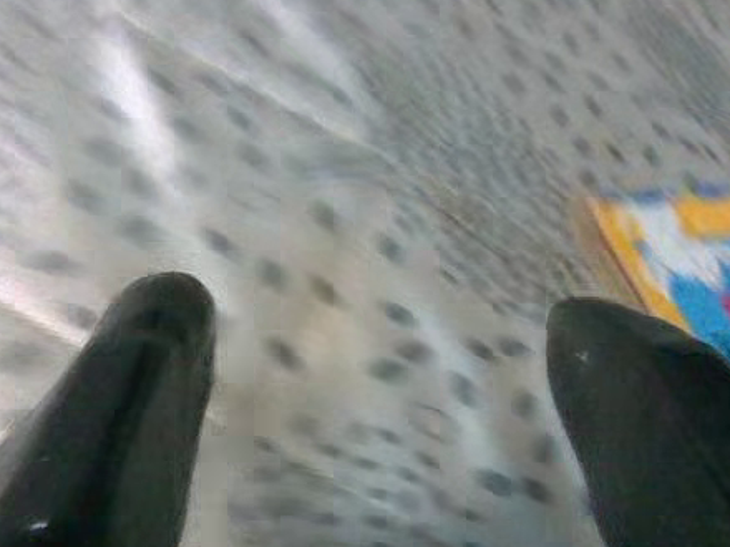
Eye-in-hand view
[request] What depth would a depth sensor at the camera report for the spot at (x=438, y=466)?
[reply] approx. 0.144 m
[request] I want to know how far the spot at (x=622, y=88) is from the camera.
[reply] approx. 0.251 m
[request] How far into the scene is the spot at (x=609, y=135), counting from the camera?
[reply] approx. 0.230 m
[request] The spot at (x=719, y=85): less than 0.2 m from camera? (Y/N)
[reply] N
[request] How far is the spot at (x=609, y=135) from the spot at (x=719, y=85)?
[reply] approx. 0.079 m
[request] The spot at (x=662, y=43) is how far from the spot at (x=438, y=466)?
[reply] approx. 0.219 m
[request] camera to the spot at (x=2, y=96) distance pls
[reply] approx. 0.163 m
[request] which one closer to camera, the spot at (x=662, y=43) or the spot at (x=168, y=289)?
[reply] the spot at (x=168, y=289)
